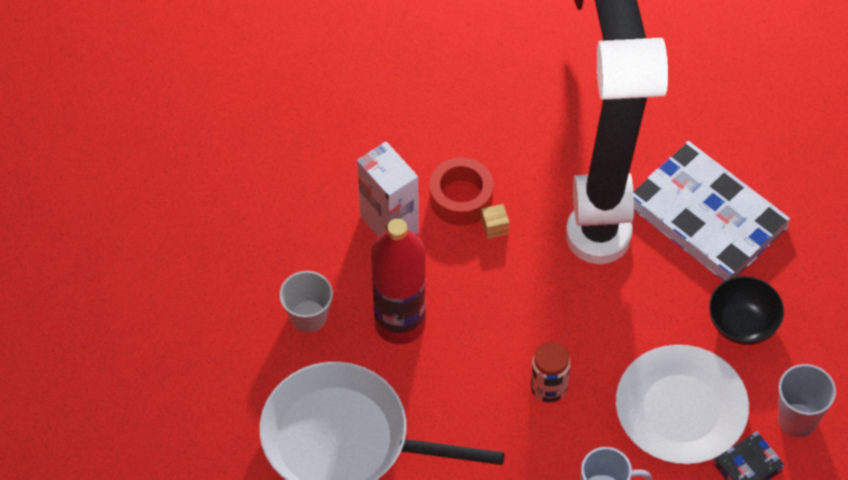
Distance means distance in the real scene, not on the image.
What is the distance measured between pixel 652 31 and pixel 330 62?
1.967ft

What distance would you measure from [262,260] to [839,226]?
3.317 feet

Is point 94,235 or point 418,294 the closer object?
point 418,294

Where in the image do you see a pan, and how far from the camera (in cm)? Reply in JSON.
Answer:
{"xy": [343, 426], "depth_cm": 360.8}

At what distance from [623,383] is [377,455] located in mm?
428

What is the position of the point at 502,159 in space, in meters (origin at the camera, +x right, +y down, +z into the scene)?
(0.140, -0.144, 3.885)

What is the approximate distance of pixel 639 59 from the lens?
10.424 feet

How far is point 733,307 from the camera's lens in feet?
12.206

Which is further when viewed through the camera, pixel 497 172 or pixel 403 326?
pixel 497 172

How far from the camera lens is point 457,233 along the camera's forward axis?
149.84 inches

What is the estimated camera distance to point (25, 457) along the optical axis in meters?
3.586

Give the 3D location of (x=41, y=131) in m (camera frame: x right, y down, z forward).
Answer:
(-0.690, -0.196, 3.921)

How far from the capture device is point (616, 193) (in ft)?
11.779

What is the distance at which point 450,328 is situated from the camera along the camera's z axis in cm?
370.8

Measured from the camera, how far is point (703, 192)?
12.492ft

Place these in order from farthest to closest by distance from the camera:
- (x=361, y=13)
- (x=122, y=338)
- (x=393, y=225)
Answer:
(x=361, y=13)
(x=122, y=338)
(x=393, y=225)

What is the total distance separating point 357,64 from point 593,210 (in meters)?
0.596

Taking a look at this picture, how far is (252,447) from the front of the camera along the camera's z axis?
3.594 meters
